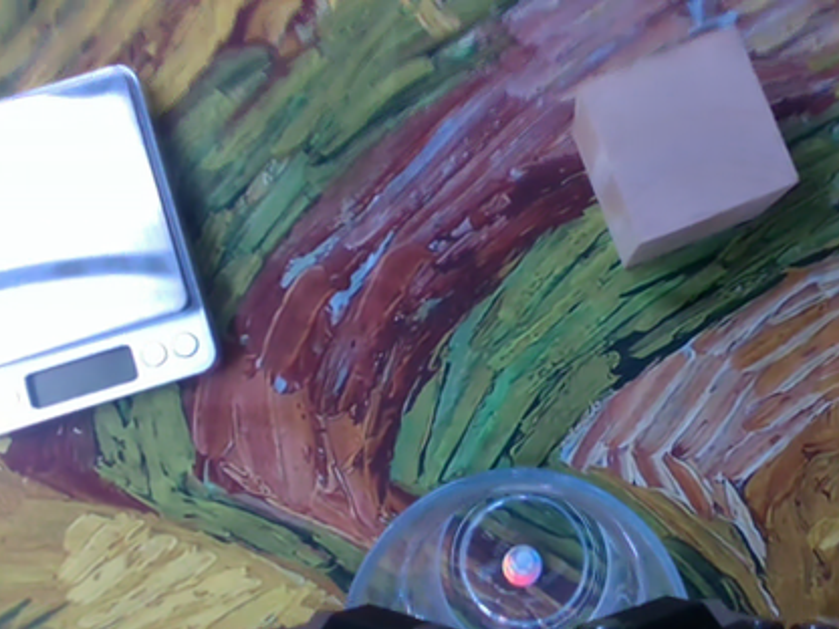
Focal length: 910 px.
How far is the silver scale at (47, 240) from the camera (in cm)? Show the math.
Real size ≈ 12.4 cm
Edges: (1, 102), (92, 405)
Size in the image = √((92 − 1)² + (405 − 102)²) = 316 px
Distance from the camera = focal length × real size ÷ size in the image = 910 × 12.4 ÷ 316 = 35.7 cm
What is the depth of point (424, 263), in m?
0.364
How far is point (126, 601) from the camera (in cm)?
35.8
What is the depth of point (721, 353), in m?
0.361
